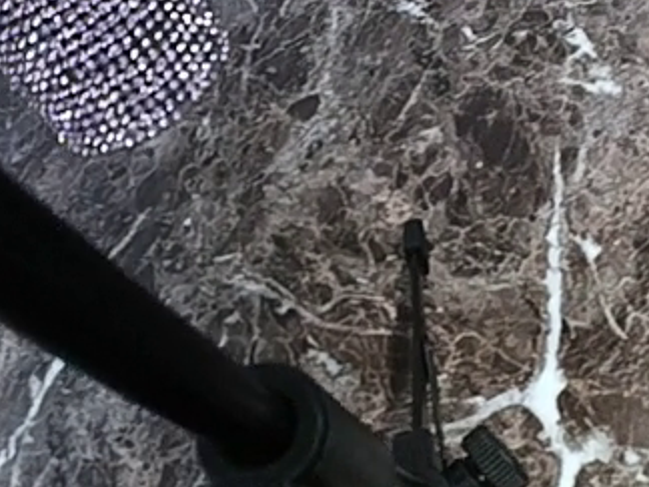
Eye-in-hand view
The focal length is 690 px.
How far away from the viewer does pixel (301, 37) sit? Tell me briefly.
I'd say 35.4 cm.
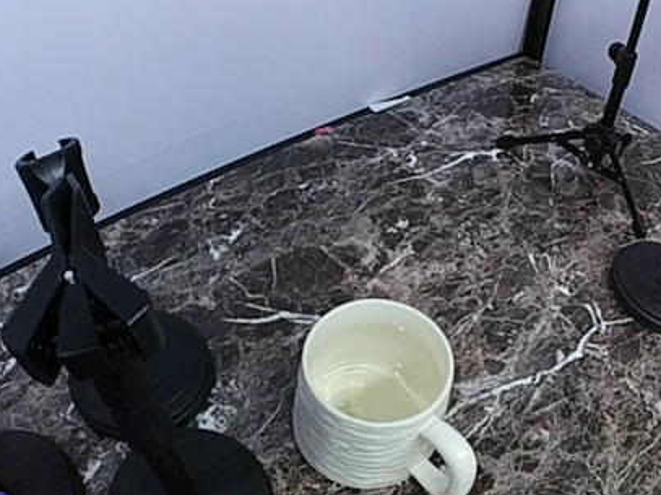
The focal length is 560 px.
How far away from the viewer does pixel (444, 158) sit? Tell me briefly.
I'd say 60.8 cm.
